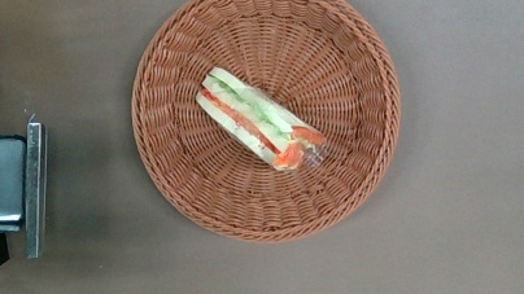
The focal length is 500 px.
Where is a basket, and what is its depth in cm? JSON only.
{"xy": [280, 31], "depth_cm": 56.6}
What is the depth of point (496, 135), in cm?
60.3
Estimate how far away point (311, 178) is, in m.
0.607
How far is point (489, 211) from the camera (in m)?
0.628
